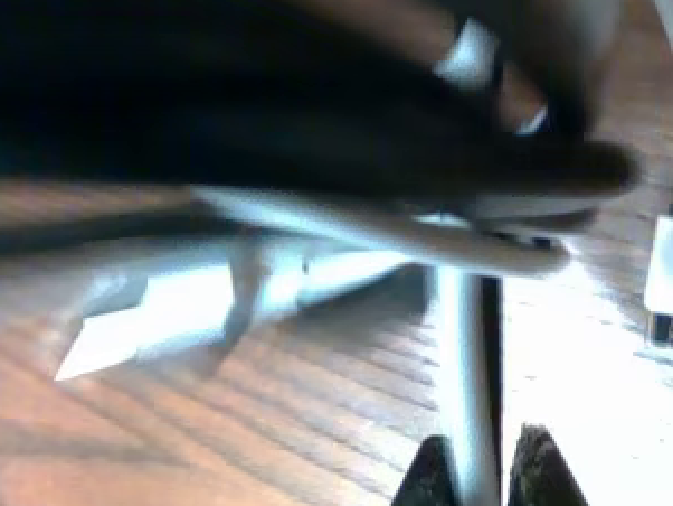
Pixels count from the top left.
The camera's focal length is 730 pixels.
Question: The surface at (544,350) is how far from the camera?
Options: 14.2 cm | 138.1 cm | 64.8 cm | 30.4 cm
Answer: 14.2 cm

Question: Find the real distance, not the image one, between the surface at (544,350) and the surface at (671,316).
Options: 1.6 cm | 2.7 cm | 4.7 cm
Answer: 2.7 cm

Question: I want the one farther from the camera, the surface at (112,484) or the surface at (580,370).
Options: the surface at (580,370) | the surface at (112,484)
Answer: the surface at (112,484)

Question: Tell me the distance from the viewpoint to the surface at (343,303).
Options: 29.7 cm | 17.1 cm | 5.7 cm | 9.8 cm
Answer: 17.1 cm

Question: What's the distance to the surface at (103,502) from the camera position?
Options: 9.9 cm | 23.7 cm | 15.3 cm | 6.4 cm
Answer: 23.7 cm

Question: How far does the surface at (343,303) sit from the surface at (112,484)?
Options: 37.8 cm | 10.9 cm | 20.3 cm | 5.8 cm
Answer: 10.9 cm

